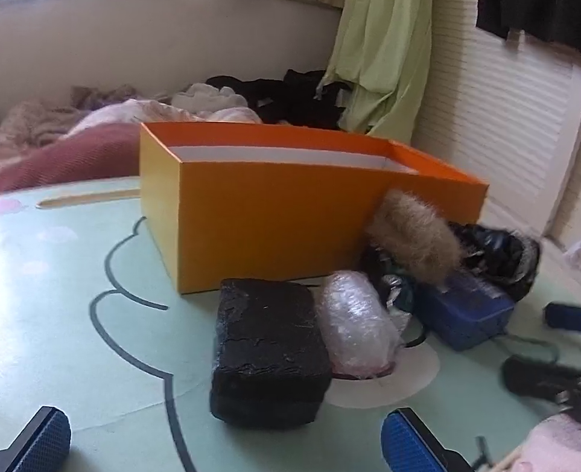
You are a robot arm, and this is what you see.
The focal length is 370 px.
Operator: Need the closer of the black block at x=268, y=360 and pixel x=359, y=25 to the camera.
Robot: the black block at x=268, y=360
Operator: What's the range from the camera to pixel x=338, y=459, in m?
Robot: 0.105 m
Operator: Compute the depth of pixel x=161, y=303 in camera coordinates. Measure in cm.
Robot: 16.4 cm
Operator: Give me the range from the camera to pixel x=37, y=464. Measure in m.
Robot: 0.063 m
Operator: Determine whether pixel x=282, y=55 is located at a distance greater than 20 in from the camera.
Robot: yep
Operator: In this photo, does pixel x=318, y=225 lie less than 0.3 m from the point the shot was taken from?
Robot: yep
